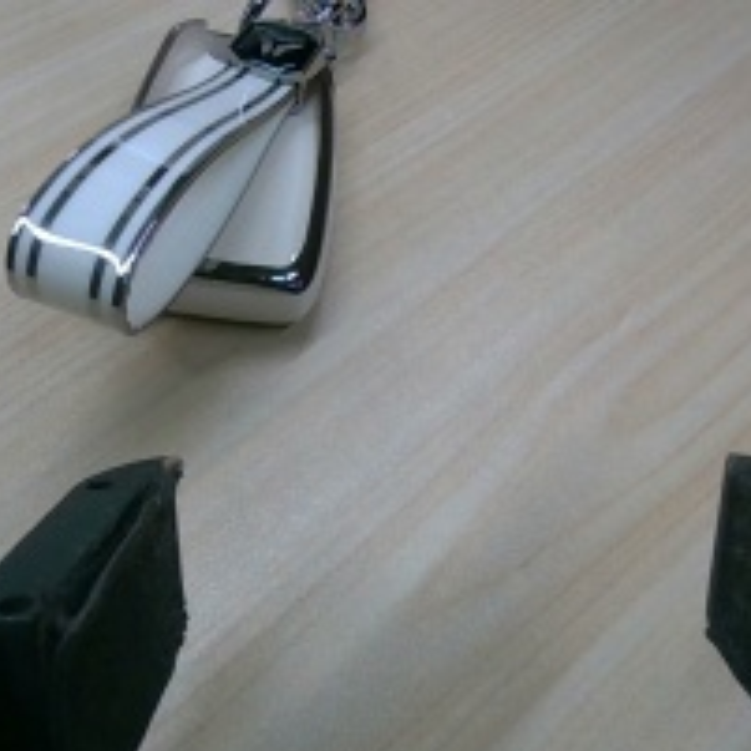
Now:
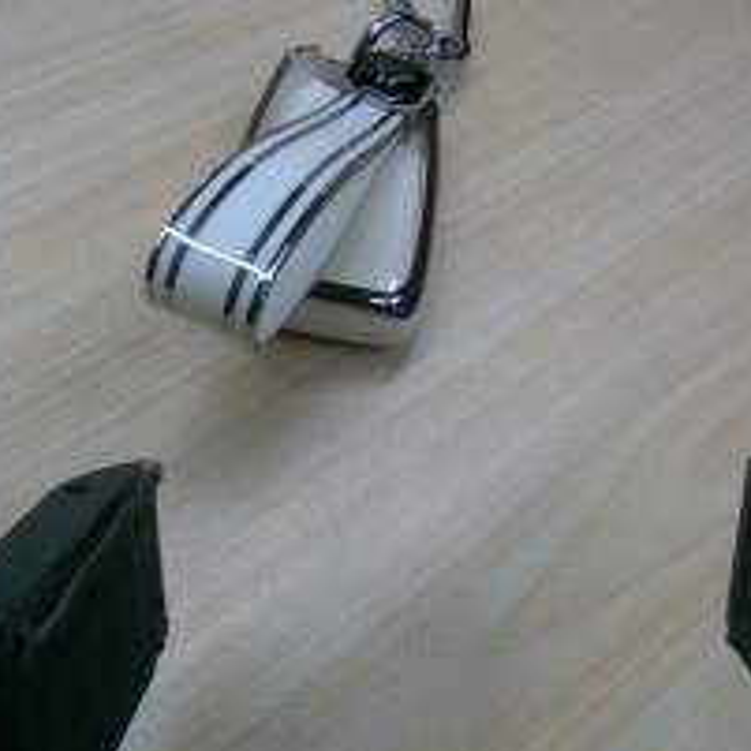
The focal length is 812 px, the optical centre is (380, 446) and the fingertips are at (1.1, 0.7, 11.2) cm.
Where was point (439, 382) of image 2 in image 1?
[344, 357]
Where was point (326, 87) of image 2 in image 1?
[214, 61]
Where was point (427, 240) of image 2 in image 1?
[322, 213]
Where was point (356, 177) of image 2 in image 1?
[229, 153]
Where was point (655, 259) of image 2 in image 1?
[565, 216]
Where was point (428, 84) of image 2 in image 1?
[317, 52]
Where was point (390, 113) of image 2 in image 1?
[277, 84]
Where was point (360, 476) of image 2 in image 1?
[265, 457]
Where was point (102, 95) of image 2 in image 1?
out of view
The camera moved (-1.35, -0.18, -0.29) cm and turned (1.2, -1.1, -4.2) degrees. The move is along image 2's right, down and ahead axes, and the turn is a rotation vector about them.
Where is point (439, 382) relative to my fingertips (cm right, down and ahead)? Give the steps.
Same point in image 1: (344, 357)
Lens distortion: small
Without the rotation = (344, 357) rotated by (-1.2, 1.1, 4.2) degrees = (366, 372)
Disparity in x = 366 - 439 = -73 px
Pixels from centre = 366 - 380 = -14 px
Depth = (focal length × move right - pixels from centre × move ahead) / disparity = (812 × (-1.35) - (-14) × (-0.29)) / (-73) = (-1096.2 - 4.06) / (-73) = -1100.26 / (-73) = 15.1 cm
Right of the camera = (x - centre x) × depth / focal length = (439 - 380) × 15.1 / 812 = 1.1 cm
Down from the camera = (y - centre y) × depth / focal length = (382 - 446) × 15.1 / 812 = -1.2 cm
From the fingertips = (right, down, depth) - fingertips = (1.1, -1.2, 15.1) - (1.1, 0.7, 11.2) = (0.0, -1.9, 3.9) cm
Between the fingers? no
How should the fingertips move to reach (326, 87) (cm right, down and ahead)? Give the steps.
Same point in image 1: (214, 61)
Lens distortion: small
Without the rotation = (214, 61) rotated by (-1.2, 1.1, 4.2) degrees = (259, 73)
Disparity in x = 259 - 326 = -67 px
Pixels from centre = 259 - 380 = -121 px
Depth = (focal length × move right - pixels from centre × move ahead) / disparity = (812 × (-1.35) - (-121) × (-0.29)) / (-67) = (-1096.2 - 35.09) / (-67) = -1131.29 / (-67) = 16.9 cm
Right of the camera = (x - centre x) × depth / focal length = (326 - 380) × 16.9 / 812 = -1.1 cm
Down from the camera = (y - centre y) × depth / focal length = (87 - 446) × 16.9 / 812 = -7.5 cm
From the fingertips = (right, down, depth) - fingertips = (-1.1, -7.5, 16.9) - (1.1, 0.7, 11.2) = (-2.2, -8.2, 5.7) cm
Between the fingers? no
